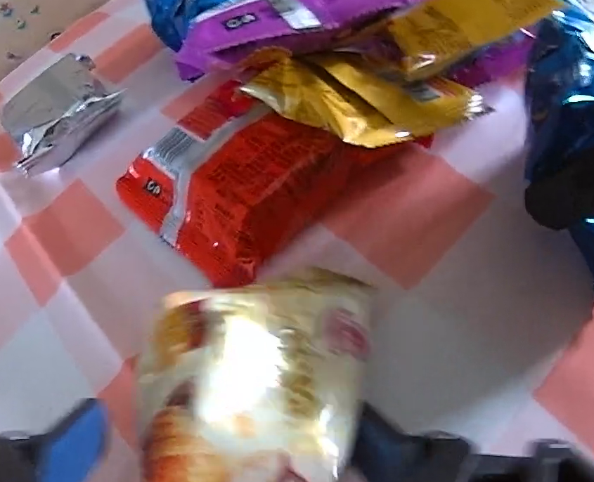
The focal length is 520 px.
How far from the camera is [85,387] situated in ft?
0.601

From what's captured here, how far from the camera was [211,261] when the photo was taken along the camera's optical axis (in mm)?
193

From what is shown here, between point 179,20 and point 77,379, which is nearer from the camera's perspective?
point 77,379

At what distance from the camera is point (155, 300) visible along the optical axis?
198 millimetres

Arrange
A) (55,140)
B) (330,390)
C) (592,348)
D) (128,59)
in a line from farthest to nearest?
(128,59)
(55,140)
(592,348)
(330,390)

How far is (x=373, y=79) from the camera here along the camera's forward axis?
184 mm

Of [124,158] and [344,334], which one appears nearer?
[344,334]

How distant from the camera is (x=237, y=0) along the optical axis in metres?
0.174

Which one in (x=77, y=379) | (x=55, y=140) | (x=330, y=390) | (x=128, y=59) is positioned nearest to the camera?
(x=330, y=390)

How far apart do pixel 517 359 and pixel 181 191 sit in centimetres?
13.6

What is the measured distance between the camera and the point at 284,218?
0.190m

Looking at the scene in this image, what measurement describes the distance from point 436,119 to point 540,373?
0.092m

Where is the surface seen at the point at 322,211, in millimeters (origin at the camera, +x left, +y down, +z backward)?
(-10, -11, -206)

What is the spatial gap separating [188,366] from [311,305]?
0.131ft

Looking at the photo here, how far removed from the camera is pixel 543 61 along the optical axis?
14.8cm

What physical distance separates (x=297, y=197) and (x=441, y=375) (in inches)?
3.16

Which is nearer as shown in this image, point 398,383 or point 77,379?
point 398,383

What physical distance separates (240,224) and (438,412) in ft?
0.299

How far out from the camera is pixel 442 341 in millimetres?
169

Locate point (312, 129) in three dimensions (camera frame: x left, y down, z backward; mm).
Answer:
(-6, -41, -192)

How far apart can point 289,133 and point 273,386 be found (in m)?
0.102

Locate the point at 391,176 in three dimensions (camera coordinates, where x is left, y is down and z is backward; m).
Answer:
(-0.038, -0.026, -0.208)

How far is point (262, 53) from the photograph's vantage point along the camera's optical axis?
0.175 metres
